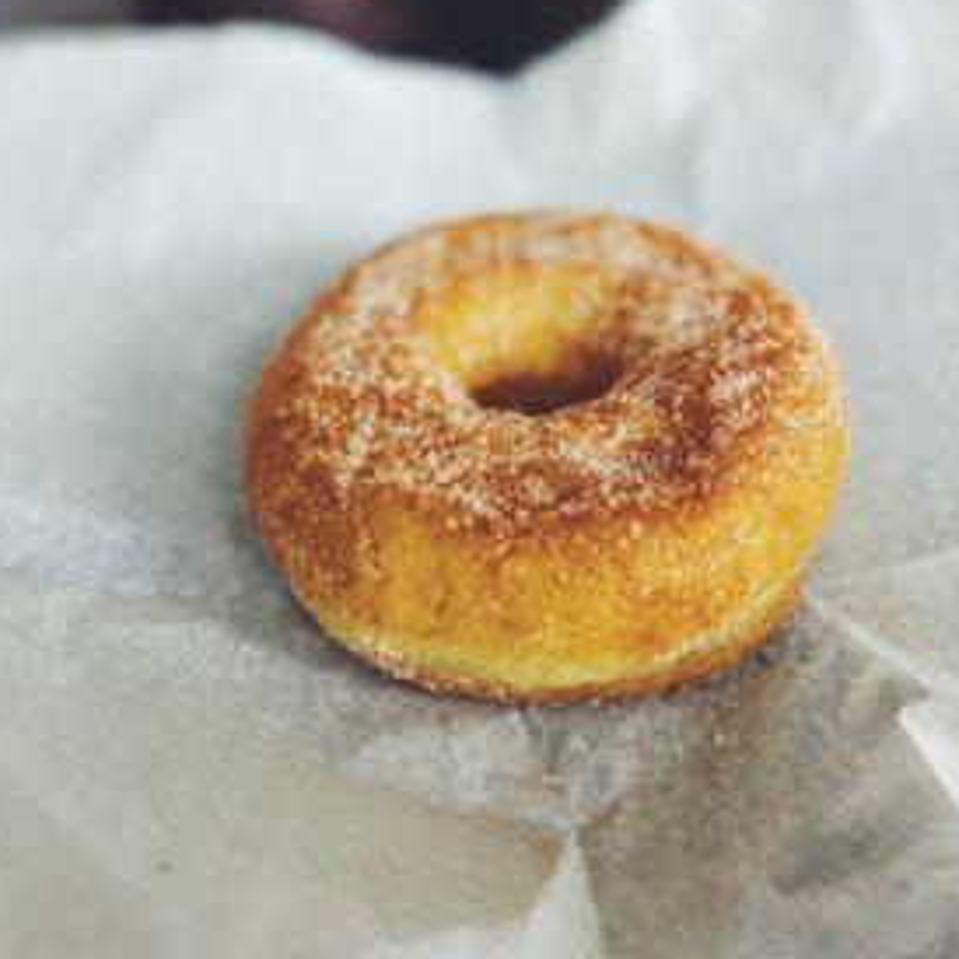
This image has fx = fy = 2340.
Q: Is distance camera to the surface at (131, 99) smaller than 200 mm? Answer yes or no.
A: no
Q: For the surface at (904, 638) and the surface at (19, 323), whose distance to the camera is larger?
A: Probably the surface at (19, 323).
Q: So how far away from us is the cinnamon sugar donut at (544, 460) in this picture?
A: 332 mm.
Q: Tell me the distance from the viewpoint to the surface at (575, 607).
A: I'd say 321 mm.
Q: distance from the surface at (131, 99) to the cinnamon sugar donut at (544, 460)?
A: Close to 135 mm.
